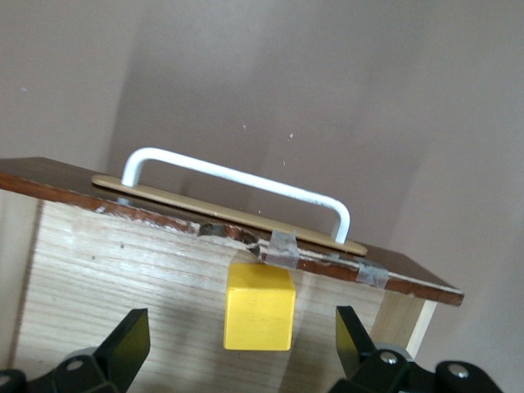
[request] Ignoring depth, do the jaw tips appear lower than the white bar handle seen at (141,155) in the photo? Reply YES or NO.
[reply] YES
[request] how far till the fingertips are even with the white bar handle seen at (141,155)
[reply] 0.063 m
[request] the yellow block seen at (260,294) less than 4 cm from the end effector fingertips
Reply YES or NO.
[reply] NO
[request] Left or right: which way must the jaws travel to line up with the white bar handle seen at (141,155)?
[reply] left
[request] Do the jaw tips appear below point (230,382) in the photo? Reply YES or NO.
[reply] NO
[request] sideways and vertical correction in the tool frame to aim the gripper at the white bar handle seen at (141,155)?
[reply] left: 0.073 m, then up: 0.082 m
